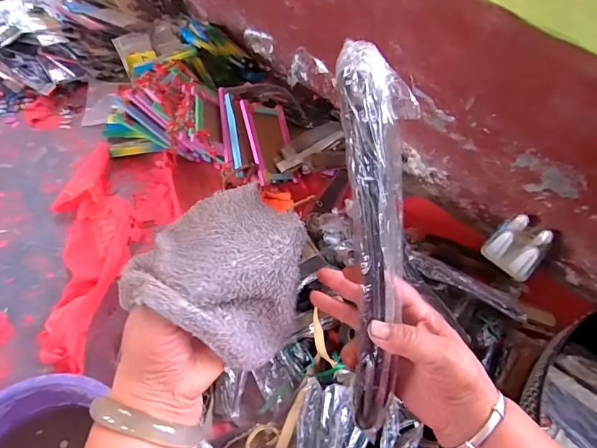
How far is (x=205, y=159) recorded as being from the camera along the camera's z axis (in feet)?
3.942

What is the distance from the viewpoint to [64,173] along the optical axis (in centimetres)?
111.6

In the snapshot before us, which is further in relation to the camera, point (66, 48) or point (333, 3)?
point (66, 48)

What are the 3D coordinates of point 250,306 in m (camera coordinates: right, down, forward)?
(-0.033, 0.057, 0.289)

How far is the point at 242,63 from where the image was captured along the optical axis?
1.452 meters

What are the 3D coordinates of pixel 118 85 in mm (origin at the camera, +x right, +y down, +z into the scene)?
(-597, -458, 1372)

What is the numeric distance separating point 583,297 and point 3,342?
1317mm

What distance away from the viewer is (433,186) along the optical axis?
118.9 cm

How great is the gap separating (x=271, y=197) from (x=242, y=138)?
17.1 cm

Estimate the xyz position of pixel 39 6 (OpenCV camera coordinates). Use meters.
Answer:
(-0.795, -0.667, 1.266)

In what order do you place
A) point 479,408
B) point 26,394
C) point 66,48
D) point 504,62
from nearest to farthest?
1. point 479,408
2. point 26,394
3. point 504,62
4. point 66,48

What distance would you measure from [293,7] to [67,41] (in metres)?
0.697

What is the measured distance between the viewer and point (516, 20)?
820 millimetres

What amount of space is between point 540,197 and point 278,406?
761 mm

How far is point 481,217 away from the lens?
1127 mm

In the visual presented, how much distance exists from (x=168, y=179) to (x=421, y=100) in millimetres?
694

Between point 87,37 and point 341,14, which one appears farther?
point 87,37

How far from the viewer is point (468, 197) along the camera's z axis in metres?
1.127

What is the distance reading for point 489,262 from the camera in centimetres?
101.8

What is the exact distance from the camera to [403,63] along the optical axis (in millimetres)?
1041

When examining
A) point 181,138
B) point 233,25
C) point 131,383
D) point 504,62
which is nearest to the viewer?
point 131,383

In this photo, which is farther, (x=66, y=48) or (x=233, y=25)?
(x=233, y=25)

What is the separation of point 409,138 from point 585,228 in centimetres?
47.8
